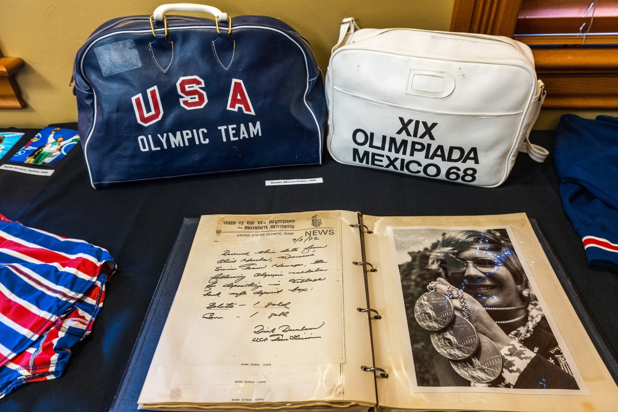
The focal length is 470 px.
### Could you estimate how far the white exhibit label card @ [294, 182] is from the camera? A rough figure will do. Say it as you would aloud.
Eighty centimetres

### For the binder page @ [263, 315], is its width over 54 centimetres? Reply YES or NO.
NO

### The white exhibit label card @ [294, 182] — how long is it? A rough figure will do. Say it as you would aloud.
Ten centimetres

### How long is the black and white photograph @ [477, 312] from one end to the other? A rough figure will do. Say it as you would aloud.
Twenty-nine centimetres

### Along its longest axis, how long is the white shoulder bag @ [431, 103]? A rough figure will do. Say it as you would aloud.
Thirty-two centimetres

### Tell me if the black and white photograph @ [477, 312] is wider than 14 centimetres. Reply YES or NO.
YES

